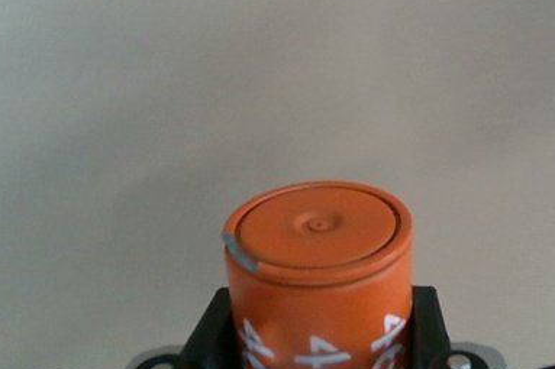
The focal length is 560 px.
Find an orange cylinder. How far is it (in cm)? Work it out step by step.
Position in the image: (318, 251)
Edges: (234, 313), (409, 313)
Apparent size = 409 − 234 = 175 px
Real size ≈ 4.0 cm
Depth = focal length × real size / apparent size = 560 × 4.0 / 175 = 12.8 cm
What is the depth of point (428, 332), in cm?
13.1
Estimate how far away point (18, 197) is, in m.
0.278
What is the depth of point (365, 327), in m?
0.118
